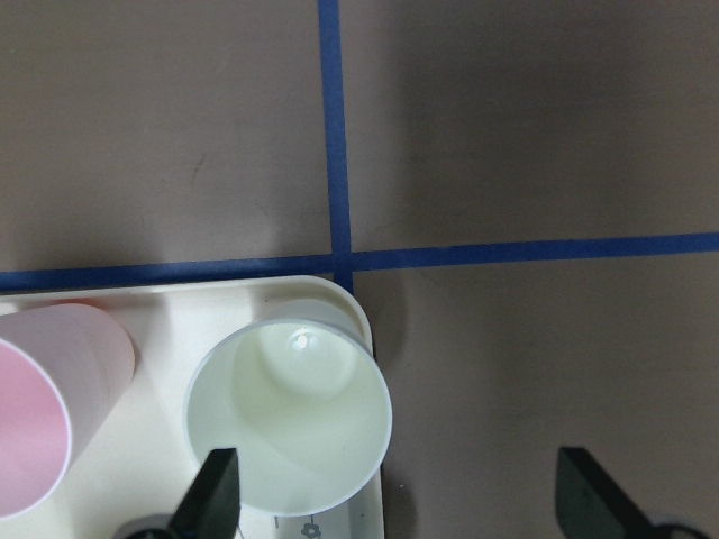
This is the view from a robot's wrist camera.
To bring the tool in line with the cup at (65, 354), nudge it left.
The forward distance from the fingertips along the approach axis to the cup at (65, 354) is 46 mm.
